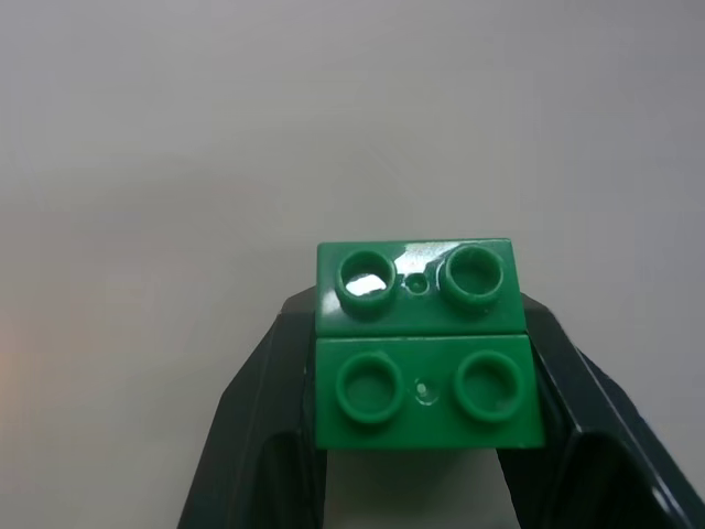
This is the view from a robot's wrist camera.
the spot at (539, 419) distance from lens (centimetres) = 6
range to the spot at (307, 355) (centimetres) = 7
range to the spot at (266, 379) (centimetres) = 7
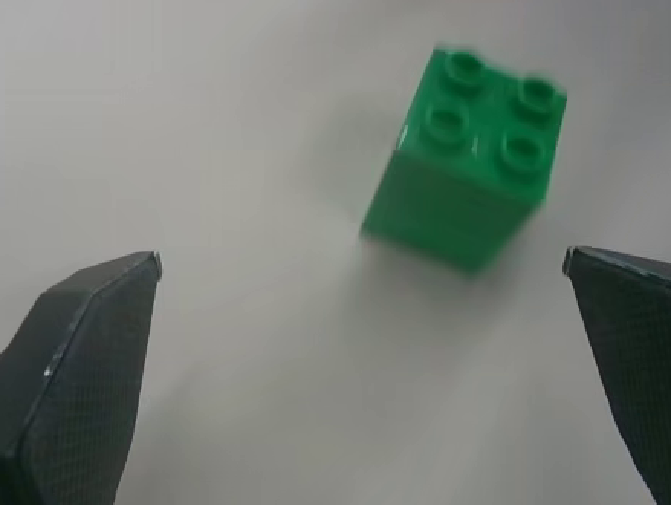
the spot at (300, 334) distance from lens (centimetres) = 14
range to the spot at (373, 263) (centimetres) = 15
range to the spot at (363, 271) (centimetres) = 14
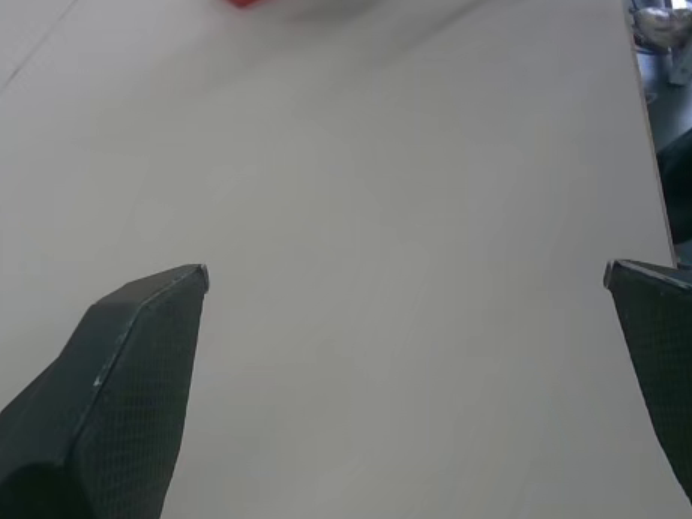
the spot at (638, 348) distance from lens (centimetres) = 9
range to the spot at (260, 12) (centimetres) = 40
range to the spot at (664, 251) (centimetres) = 27
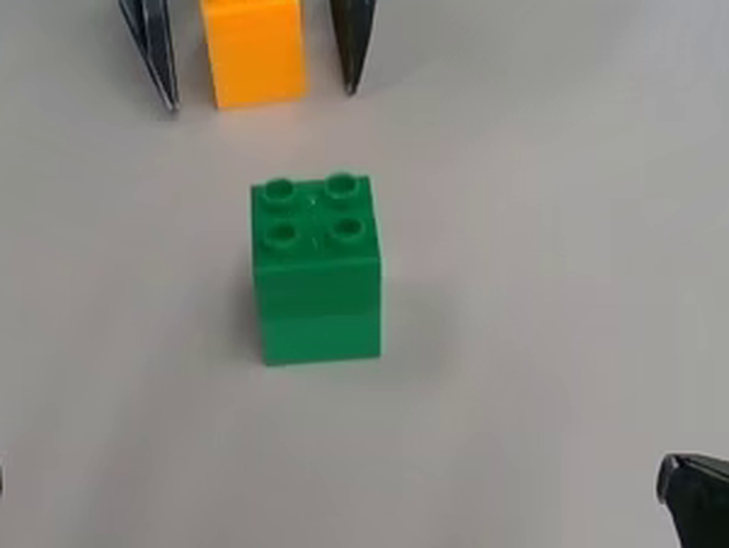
the spot at (257, 263) distance from lens (centimetres) = 22
range to the spot at (194, 357) (centimetres) = 25
range to the spot at (301, 427) (centimetres) = 23
